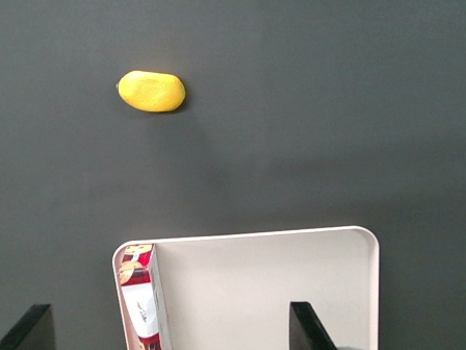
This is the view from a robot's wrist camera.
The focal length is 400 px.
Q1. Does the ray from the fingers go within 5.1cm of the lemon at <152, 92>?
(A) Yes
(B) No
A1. (B) No

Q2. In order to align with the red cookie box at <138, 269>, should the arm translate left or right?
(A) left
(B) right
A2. (A) left

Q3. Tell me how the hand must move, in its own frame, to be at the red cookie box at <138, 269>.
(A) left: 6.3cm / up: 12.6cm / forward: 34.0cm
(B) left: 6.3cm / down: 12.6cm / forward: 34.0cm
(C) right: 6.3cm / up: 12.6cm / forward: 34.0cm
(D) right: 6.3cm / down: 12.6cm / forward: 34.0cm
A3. (B) left: 6.3cm / down: 12.6cm / forward: 34.0cm

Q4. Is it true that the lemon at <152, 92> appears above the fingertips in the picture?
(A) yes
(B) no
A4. (A) yes

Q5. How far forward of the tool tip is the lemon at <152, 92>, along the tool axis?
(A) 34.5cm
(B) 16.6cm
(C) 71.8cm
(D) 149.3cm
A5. (A) 34.5cm

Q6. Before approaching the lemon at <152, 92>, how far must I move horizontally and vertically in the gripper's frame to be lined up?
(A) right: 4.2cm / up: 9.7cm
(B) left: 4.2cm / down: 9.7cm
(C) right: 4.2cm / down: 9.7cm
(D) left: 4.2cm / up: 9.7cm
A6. (D) left: 4.2cm / up: 9.7cm

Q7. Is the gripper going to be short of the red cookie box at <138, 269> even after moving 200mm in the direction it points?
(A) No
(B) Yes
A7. (B) Yes

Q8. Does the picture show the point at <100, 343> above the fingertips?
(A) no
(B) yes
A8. (A) no

